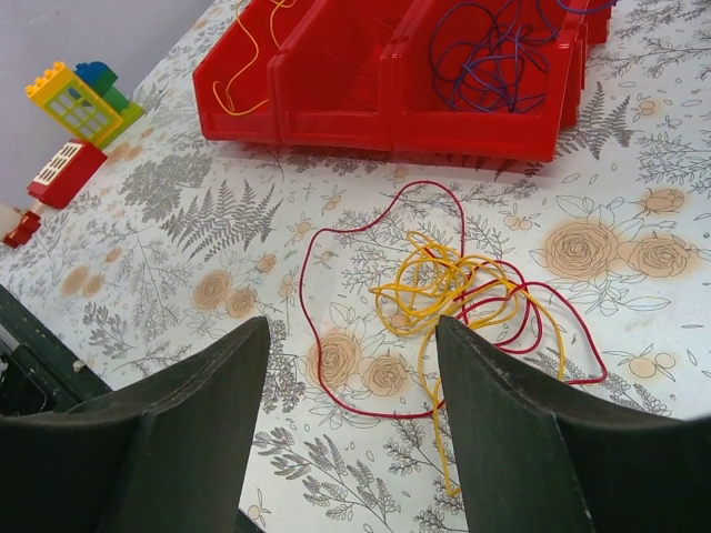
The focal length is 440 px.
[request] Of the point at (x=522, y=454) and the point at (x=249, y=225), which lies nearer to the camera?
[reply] The point at (x=522, y=454) is closest.
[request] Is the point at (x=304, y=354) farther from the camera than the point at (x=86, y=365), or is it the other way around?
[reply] The point at (x=86, y=365) is further away.
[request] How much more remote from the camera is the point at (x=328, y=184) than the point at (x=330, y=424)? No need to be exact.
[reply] That's about 118 mm.
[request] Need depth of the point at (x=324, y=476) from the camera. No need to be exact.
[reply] Approximately 257 mm.
